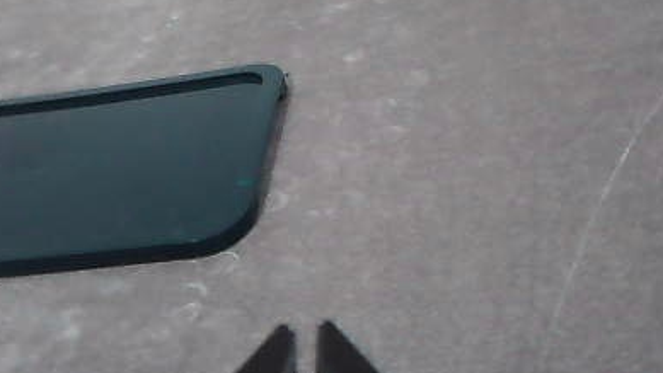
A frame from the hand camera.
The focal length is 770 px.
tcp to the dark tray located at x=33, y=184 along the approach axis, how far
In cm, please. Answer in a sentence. Along the gripper's pointing direction, the dark tray located at x=33, y=184 lies ahead of the fingertips by 26.9 centimeters.
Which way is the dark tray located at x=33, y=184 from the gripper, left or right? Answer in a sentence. To line up with the dark tray located at x=33, y=184, the gripper must shift left.
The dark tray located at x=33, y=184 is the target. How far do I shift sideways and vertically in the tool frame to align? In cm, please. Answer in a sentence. The alignment correction needed for the dark tray located at x=33, y=184 in gripper coordinates is 14.1 centimeters left and 8.4 centimeters down.
